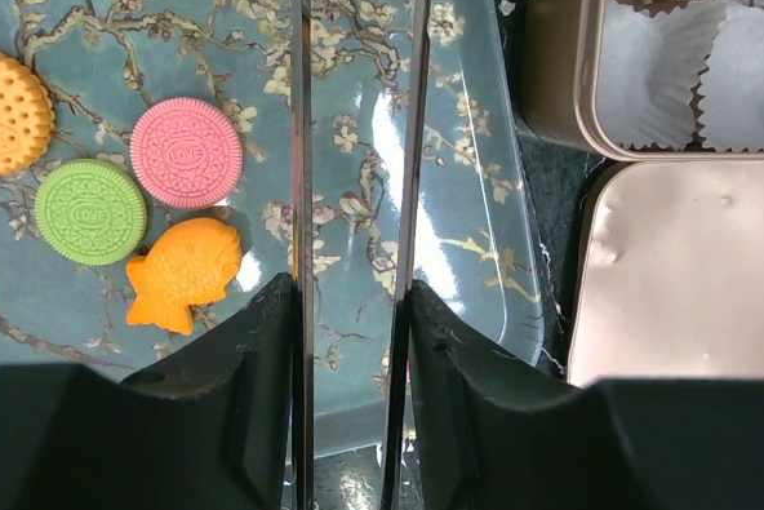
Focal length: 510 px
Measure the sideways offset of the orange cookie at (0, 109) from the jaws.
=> 13.6 cm to the left
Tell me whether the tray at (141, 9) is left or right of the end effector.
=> left
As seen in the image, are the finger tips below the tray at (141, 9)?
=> yes
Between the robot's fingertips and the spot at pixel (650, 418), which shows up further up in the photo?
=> the robot's fingertips
